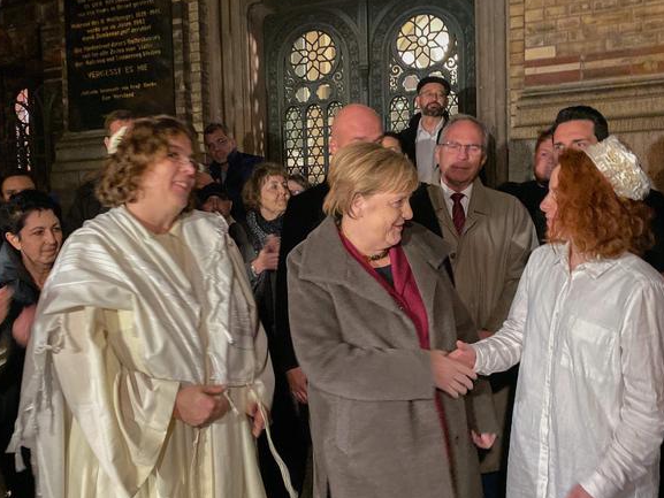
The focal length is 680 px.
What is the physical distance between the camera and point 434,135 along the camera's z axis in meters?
5.45

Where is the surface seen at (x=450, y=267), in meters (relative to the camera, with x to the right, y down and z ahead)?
(0.47, 0.07, 2.72)

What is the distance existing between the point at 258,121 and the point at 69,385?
5625 mm

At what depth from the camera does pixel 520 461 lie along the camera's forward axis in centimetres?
222

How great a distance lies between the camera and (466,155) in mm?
3151

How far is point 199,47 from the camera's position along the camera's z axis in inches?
287

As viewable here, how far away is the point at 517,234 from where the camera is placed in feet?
10.4

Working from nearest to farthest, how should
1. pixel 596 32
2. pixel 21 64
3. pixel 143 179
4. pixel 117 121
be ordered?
pixel 143 179, pixel 117 121, pixel 596 32, pixel 21 64

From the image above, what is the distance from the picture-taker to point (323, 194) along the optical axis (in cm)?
311

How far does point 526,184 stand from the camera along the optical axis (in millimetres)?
4164

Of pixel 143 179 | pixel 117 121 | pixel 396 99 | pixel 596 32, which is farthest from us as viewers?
pixel 396 99

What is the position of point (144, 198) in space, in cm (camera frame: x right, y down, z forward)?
(-66, -18, 241)

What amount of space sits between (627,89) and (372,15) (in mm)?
3018

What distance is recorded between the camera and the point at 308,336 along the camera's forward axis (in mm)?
2179

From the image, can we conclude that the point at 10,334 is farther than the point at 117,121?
No

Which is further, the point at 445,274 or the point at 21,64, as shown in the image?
the point at 21,64

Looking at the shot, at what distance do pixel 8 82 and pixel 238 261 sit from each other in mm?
8094

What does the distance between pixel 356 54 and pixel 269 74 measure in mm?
1004

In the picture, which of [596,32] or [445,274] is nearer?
[445,274]

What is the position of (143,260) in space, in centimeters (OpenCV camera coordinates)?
(-64, 4, 231)

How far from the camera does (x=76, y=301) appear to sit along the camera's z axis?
2170 mm

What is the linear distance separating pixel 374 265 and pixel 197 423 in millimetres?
808

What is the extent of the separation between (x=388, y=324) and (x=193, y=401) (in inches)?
27.7
